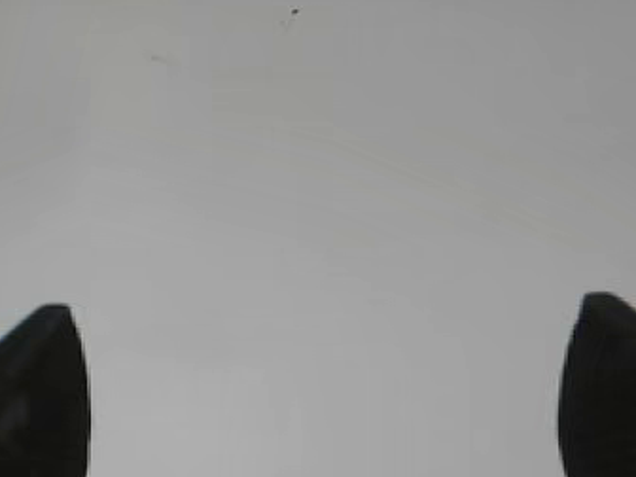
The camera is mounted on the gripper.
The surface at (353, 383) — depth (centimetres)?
36.1 cm, roughly.
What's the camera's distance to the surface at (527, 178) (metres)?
Roughly 0.405 m from the viewpoint.
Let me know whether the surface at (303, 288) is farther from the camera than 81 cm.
no
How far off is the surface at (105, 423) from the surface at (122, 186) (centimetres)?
Somewhere around 11.3 cm.
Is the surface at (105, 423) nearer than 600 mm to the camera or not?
yes
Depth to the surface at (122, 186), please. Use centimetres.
The surface at (122, 186) sits about 42.3 cm away.
